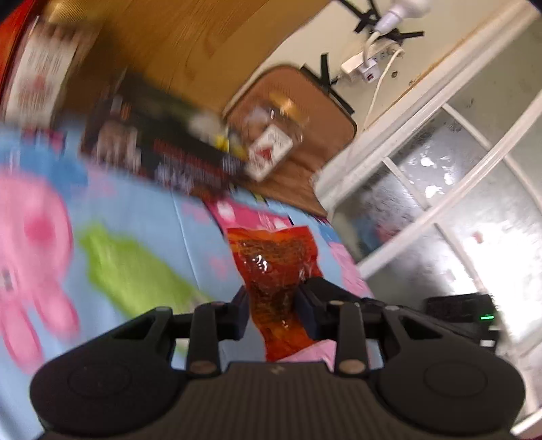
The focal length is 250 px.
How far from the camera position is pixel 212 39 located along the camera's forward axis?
308 millimetres

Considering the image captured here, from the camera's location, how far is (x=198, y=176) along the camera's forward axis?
0.290 m

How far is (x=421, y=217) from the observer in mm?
568

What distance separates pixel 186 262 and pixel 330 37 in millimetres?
484

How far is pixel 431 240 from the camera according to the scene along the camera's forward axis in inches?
21.96

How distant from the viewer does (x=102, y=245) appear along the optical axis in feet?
0.563

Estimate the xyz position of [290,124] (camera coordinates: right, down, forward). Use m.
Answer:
(0.022, -0.186, 0.406)

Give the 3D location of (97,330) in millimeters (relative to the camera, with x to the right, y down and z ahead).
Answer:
(-121, 67, 128)

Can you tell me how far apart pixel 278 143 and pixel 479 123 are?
604mm

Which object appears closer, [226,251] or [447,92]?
[226,251]

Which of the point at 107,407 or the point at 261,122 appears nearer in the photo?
the point at 107,407

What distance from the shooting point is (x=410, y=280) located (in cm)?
57.8

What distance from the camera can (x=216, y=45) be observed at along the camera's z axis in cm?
32.1

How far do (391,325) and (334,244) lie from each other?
1.637ft

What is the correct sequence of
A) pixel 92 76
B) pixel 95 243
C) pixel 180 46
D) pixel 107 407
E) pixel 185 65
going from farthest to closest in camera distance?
pixel 185 65 > pixel 180 46 > pixel 92 76 > pixel 95 243 > pixel 107 407

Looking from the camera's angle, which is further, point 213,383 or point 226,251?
point 226,251

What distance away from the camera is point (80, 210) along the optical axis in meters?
0.172

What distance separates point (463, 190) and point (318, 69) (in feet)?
1.487

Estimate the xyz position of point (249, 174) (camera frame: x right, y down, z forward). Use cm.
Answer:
(-5.0, -10.3, 44.2)

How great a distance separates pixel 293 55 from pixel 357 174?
1.395 feet

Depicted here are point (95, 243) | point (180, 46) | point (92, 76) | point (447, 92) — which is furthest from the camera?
point (447, 92)

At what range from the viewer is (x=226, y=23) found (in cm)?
29.0

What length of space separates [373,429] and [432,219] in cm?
63.9
